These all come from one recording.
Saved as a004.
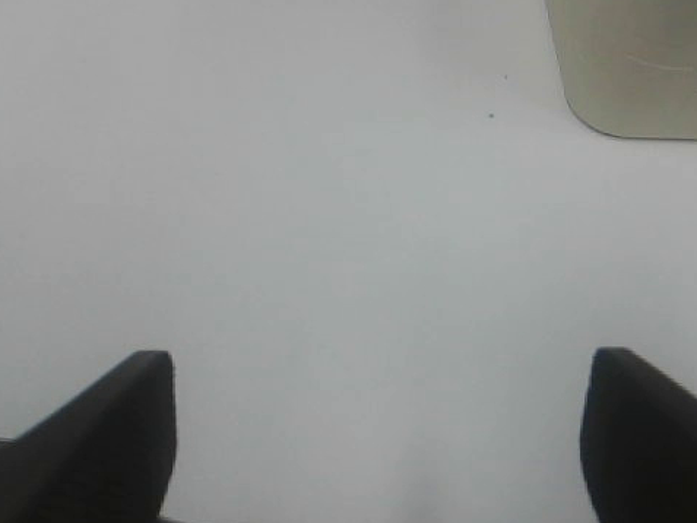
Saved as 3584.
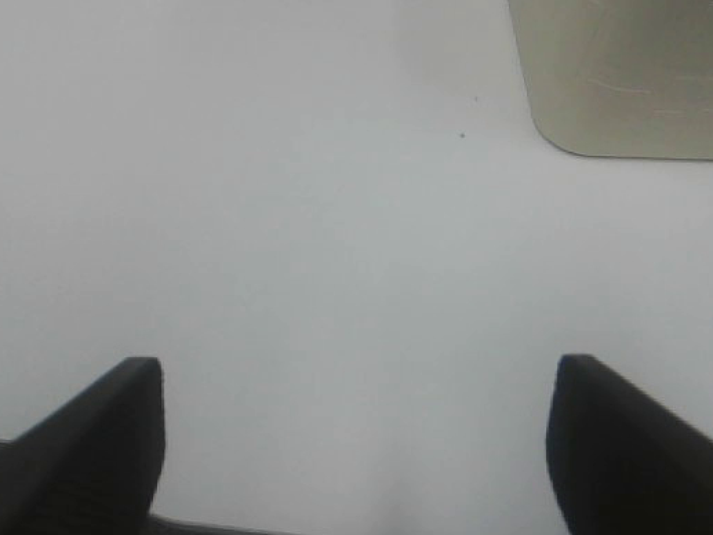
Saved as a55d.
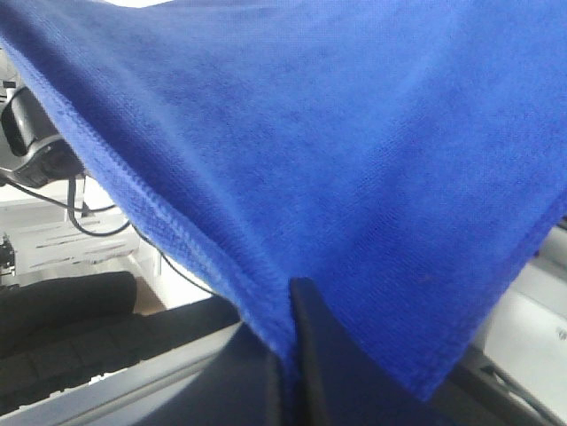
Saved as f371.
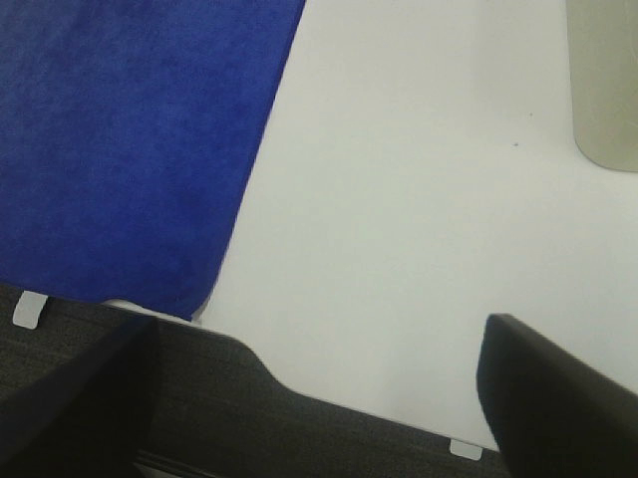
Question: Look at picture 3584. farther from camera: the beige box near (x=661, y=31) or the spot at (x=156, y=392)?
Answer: The beige box near (x=661, y=31)

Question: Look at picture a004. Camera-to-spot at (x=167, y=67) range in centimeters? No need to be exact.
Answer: 43 cm

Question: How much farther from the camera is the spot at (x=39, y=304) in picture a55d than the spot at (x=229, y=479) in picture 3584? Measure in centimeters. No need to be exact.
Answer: 62 cm

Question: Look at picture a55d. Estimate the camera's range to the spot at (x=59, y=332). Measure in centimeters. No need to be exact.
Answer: 96 cm

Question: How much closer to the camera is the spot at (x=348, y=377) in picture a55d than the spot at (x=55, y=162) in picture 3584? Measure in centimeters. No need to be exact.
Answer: 32 cm

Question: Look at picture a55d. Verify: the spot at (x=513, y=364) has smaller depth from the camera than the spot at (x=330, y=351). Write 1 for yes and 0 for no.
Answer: 0

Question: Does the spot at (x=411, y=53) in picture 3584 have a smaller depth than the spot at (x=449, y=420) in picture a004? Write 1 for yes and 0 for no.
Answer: 0

